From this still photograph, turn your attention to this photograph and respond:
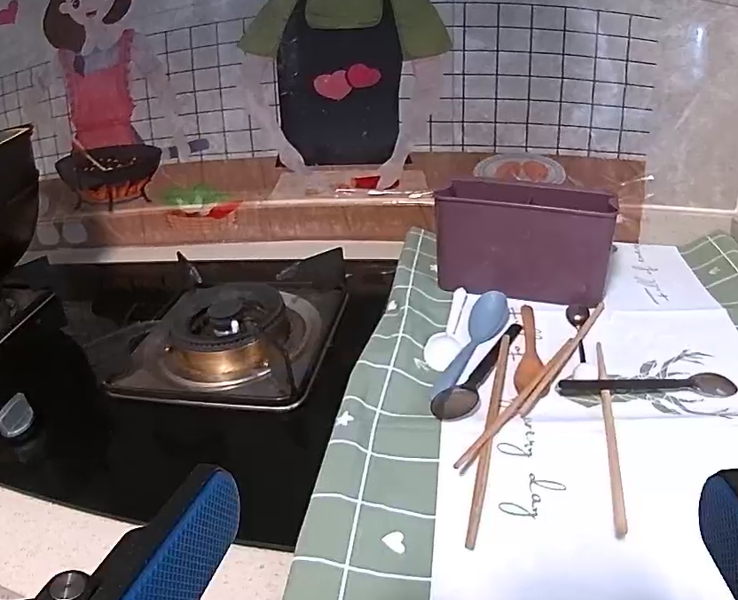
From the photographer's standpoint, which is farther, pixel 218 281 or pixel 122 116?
pixel 122 116

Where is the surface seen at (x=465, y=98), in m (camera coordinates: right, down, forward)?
(0.112, -0.250, 0.635)

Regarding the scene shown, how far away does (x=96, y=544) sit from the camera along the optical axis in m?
0.31

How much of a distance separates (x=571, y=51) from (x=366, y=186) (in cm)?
31.6

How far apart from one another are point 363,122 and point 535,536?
538 mm

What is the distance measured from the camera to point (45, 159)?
78.1 centimetres

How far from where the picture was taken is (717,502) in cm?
8.6

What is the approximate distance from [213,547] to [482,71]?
24.98 inches

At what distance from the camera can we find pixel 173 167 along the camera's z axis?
749 mm

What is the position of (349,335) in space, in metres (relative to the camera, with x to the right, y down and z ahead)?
(-0.019, 0.034, 0.519)

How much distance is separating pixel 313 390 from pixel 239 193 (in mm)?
402

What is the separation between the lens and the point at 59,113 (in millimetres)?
738

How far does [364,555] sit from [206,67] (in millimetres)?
634

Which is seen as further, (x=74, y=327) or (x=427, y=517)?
(x=74, y=327)

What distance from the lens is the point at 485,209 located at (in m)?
0.53

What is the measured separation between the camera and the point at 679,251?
0.64 meters

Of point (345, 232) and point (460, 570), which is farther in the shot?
point (345, 232)

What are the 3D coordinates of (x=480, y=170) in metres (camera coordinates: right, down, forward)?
(0.139, -0.166, 0.676)

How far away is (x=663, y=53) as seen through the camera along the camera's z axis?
1.820 ft

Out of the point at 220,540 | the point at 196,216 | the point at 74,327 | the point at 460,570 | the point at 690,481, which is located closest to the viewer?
the point at 220,540

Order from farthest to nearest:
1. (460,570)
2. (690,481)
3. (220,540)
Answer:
(690,481), (460,570), (220,540)

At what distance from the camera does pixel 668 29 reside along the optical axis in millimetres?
538

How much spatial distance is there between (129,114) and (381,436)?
62.1 cm
